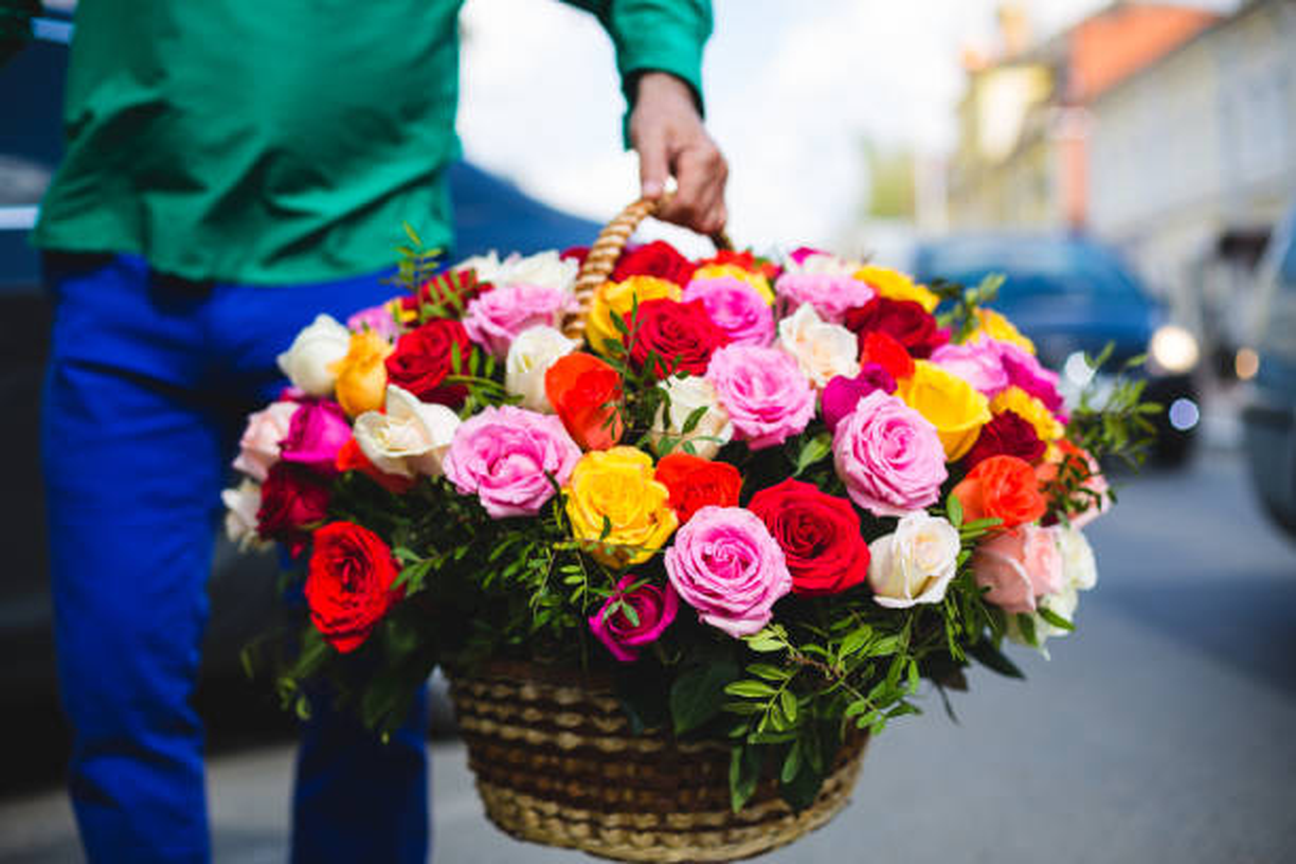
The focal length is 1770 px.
depth at the basket handle - 1215 mm
the bouquet of roses depth (from camera) - 1104 mm
3D distance between the bouquet of roses at pixel <678, 490> and the wicker basket at pixel <617, 774> - 189 mm
the wicker basket distance from lens - 1132 mm
